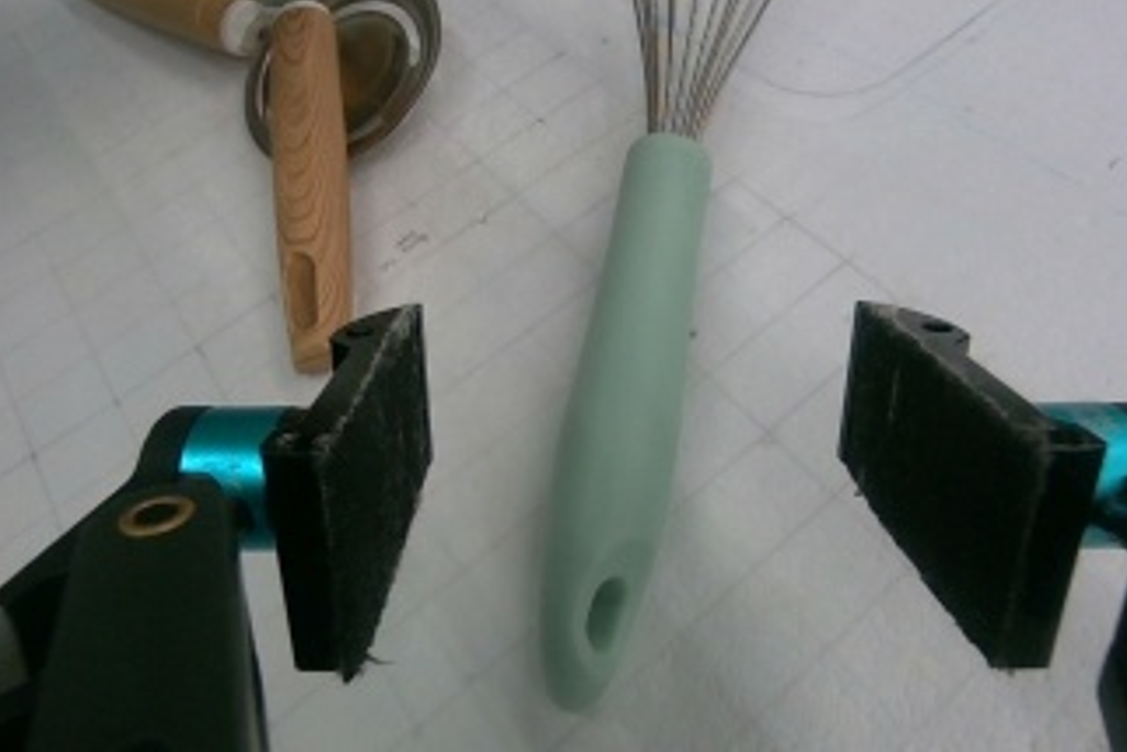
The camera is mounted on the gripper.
Which way should I push the wooden handle at pixel x=309, y=141 to get it closer to the green handle at pixel x=624, y=410: left or right, from the camera's view?
Answer: Right.
To widen the gap between the green handle at pixel x=624, y=410 and the wooden handle at pixel x=309, y=141 by moving only the wooden handle at pixel x=309, y=141, should it be shoved right or left in the image?
Answer: Left.
